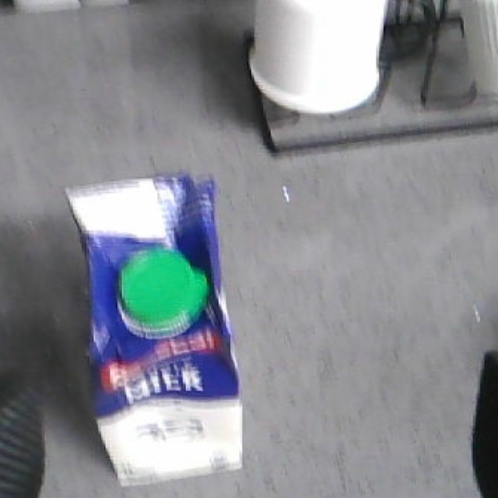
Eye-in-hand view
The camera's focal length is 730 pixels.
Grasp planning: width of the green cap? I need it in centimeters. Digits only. 4
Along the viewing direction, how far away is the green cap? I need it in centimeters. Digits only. 31
